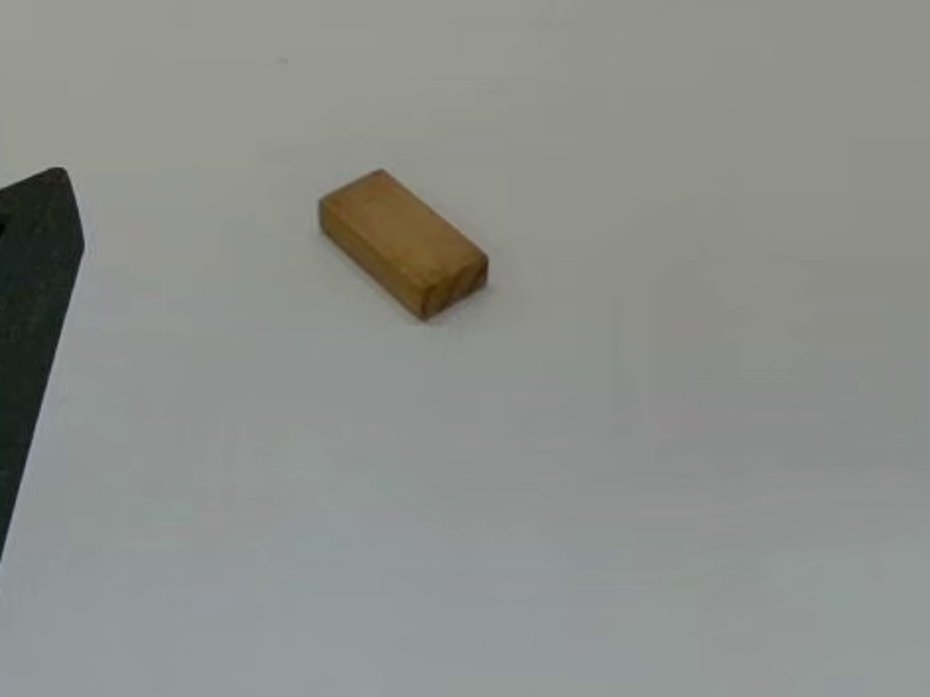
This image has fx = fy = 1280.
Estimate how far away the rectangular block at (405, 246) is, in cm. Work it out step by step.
Physical size ≈ 5.9 cm
Edge pixels: (341, 188), (463, 299)
Size in the image = sqrt((463 - 341)^2 + (299 - 188)^2) = 165 px
Depth = focal length * physical size / size in the image = 1280 * 5.9 / 165 = 45.8 cm
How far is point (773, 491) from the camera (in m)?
0.37
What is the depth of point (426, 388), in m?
0.40
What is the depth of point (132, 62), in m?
0.54
